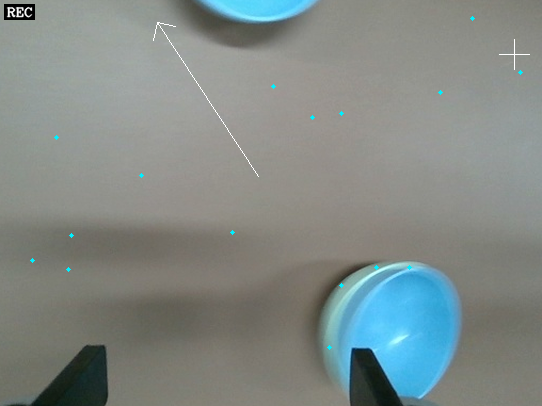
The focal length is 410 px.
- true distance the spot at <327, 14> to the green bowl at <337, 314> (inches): 11.0
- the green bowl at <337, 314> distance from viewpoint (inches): 15.3
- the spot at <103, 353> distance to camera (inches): 5.9
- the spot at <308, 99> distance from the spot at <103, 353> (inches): 11.7
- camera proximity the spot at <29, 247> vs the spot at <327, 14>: spot at <29, 247>
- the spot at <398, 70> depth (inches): 16.3
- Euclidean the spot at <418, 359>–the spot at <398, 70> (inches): 11.6
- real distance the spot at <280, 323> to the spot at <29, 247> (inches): 9.3
